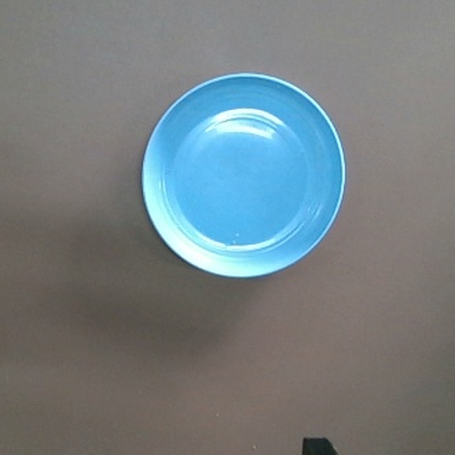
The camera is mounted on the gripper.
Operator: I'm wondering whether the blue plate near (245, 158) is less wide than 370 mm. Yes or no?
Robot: Yes
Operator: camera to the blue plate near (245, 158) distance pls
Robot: Approximately 532 mm
